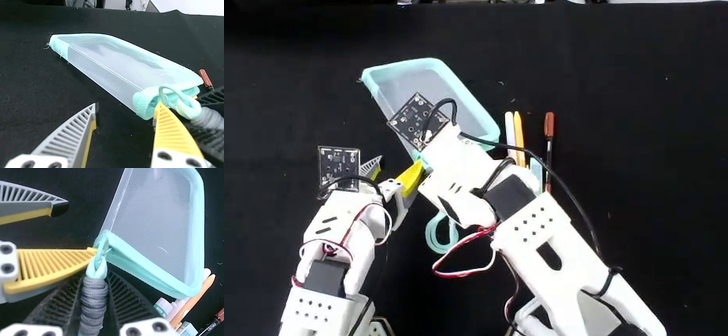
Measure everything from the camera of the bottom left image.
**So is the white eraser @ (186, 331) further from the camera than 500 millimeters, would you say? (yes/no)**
no

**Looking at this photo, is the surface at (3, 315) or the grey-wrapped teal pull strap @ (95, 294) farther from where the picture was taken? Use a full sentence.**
Seen from the camera, of the surface at (3, 315) and the grey-wrapped teal pull strap @ (95, 294) the further one is the surface at (3, 315).

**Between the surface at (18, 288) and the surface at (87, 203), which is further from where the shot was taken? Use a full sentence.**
Between the surface at (18, 288) and the surface at (87, 203), the one that lies farther from the camera is the surface at (87, 203).

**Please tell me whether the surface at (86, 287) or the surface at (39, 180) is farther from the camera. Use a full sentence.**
From the camera's viewpoint, the farther of the surface at (86, 287) and the surface at (39, 180) is the surface at (39, 180).

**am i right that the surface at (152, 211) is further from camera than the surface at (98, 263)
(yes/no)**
yes

